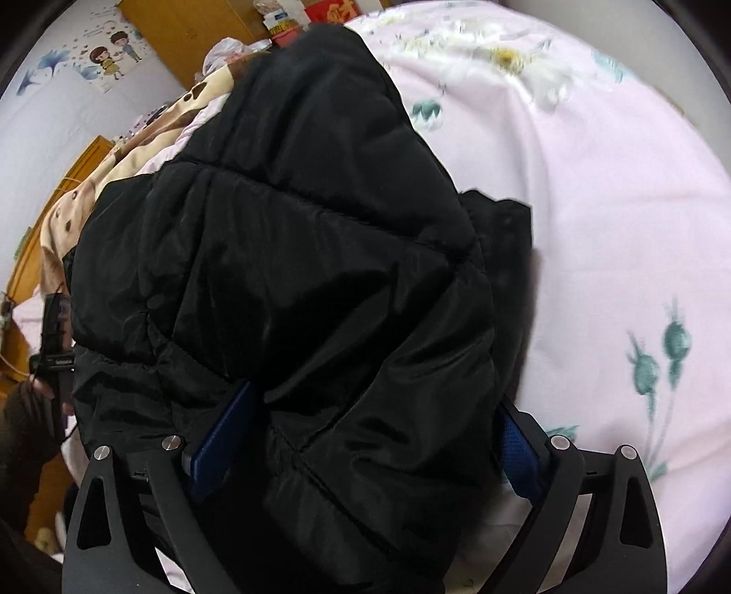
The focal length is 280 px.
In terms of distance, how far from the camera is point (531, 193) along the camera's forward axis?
0.13 meters

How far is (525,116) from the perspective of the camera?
0.14 metres

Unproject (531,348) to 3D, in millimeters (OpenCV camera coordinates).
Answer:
(69, 17, 101)

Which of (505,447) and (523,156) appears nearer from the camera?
(505,447)

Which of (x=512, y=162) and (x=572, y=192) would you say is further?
(x=512, y=162)

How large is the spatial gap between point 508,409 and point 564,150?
15.1 cm

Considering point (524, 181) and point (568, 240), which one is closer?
point (568, 240)

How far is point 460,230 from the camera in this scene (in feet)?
0.29

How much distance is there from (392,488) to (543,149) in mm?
187

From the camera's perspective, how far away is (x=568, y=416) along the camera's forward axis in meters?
0.08

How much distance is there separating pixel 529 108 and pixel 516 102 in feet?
0.05

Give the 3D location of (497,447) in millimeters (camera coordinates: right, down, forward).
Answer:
(48, 50, 85)

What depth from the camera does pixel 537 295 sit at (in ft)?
0.35

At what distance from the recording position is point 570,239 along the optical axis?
0.350 ft

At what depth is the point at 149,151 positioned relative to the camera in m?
0.64

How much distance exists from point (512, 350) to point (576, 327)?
3.4cm

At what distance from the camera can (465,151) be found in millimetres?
170
